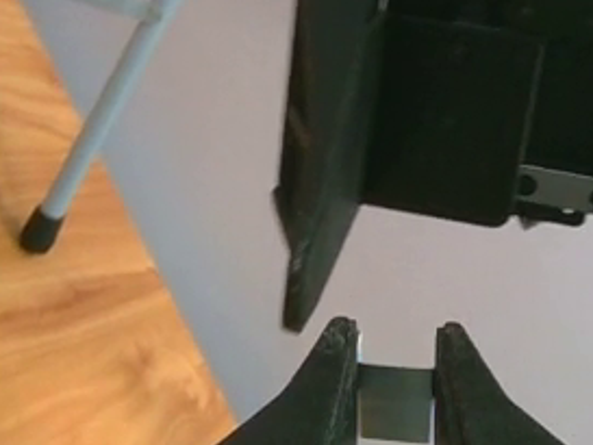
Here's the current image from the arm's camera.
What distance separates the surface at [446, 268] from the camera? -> About 750 mm
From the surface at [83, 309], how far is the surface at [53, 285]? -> About 30 mm
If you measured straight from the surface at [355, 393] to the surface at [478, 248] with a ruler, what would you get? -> About 641 mm
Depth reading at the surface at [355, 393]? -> About 119 mm
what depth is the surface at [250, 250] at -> About 777 mm
